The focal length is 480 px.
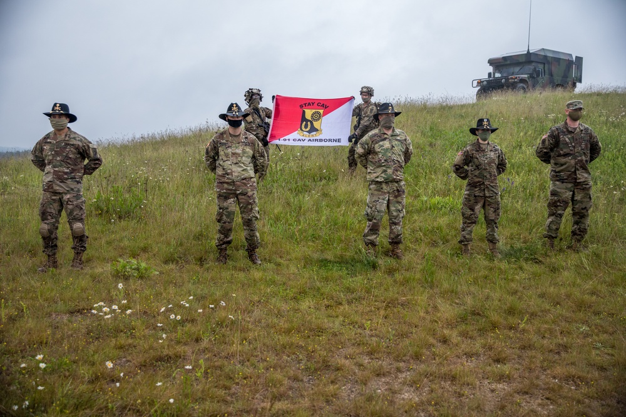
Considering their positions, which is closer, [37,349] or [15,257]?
[37,349]

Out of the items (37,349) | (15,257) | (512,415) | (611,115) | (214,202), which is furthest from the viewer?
(611,115)

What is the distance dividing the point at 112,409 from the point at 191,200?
6010 mm

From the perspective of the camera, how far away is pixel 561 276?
6.55 metres

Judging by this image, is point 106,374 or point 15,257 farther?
point 15,257

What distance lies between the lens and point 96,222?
8.67m

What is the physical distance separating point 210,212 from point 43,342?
4.60 m

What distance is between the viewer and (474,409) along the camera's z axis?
12.5ft

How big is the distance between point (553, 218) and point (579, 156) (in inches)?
39.2

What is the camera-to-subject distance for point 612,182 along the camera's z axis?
32.2 feet

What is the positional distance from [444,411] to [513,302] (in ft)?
7.88

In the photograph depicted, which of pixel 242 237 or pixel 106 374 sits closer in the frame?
pixel 106 374

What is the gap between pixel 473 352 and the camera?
4.77m

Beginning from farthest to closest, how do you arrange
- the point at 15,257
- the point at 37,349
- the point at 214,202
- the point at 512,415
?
the point at 214,202 > the point at 15,257 > the point at 37,349 > the point at 512,415

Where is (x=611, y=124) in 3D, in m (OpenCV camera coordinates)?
(8.07, -2.28, 13.08)

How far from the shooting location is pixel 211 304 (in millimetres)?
5680

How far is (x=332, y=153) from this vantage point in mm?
12117

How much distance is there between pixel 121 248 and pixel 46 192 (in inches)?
64.4

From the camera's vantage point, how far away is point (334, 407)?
12.6 ft

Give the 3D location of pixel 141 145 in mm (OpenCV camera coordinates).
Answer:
(-5183, -1914, 14656)

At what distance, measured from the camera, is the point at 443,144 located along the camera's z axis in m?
12.3

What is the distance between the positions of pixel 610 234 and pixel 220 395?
22.6 feet

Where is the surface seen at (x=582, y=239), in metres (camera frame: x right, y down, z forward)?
(4.16, 0.48, 7.48)
